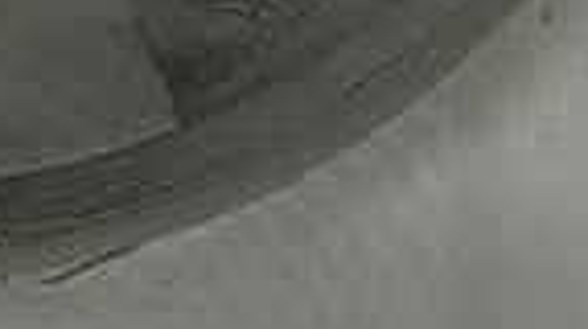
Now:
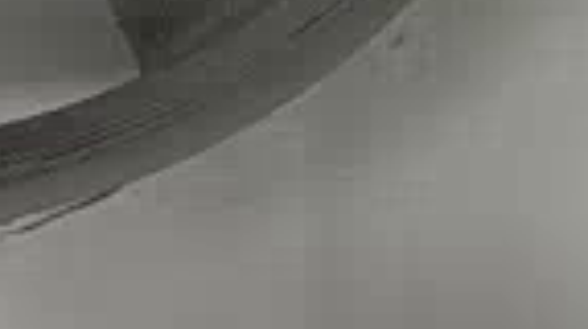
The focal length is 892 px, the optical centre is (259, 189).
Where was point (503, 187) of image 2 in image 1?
out of view
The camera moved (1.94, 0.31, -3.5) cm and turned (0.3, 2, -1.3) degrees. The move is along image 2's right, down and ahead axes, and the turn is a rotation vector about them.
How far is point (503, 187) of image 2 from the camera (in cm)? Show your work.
Same point in image 1: out of view, so can't triangulate
Depth ≈ 22.7 cm
